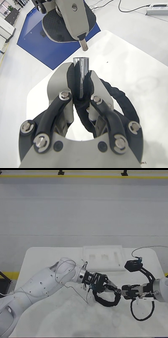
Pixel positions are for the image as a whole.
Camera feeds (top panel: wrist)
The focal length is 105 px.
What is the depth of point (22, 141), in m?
0.062
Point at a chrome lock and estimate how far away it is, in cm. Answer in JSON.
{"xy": [81, 69], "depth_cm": 12.2}
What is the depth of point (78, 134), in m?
0.332
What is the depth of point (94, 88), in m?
0.100
